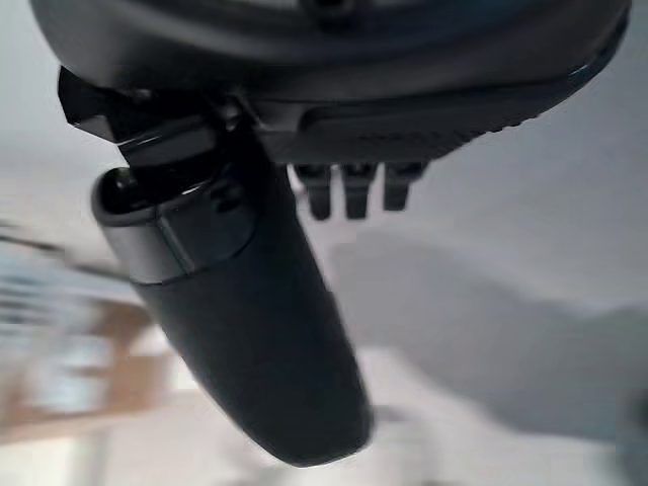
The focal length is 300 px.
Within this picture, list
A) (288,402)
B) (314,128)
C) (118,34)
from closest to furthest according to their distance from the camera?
(118,34)
(314,128)
(288,402)

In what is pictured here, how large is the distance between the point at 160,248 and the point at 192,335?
0.04 m

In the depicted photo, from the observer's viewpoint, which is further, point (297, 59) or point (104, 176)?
point (104, 176)

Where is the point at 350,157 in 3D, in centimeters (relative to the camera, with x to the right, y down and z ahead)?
(0.7, -2.5, 7.9)

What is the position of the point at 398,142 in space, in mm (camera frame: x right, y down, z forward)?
(18, -26, 73)

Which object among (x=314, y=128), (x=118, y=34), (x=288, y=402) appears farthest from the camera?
(x=288, y=402)

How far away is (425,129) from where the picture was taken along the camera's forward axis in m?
0.07

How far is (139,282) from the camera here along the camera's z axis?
83 mm

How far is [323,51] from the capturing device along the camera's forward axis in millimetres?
49

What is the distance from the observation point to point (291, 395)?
0.12m

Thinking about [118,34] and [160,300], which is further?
[160,300]

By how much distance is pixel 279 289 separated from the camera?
8.9 cm

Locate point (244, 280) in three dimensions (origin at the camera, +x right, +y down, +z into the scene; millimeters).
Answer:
(-21, 8, 83)

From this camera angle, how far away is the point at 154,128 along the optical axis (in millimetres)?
61

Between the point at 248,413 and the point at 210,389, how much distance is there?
1.7 centimetres

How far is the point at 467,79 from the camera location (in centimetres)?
5.5

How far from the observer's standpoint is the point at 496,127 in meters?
0.07

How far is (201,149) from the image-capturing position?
0.207 ft

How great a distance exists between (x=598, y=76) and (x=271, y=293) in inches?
16.30

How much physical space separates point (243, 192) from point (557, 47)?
0.210ft

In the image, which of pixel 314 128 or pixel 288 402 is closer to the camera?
pixel 314 128

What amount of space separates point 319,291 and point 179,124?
2.70 inches
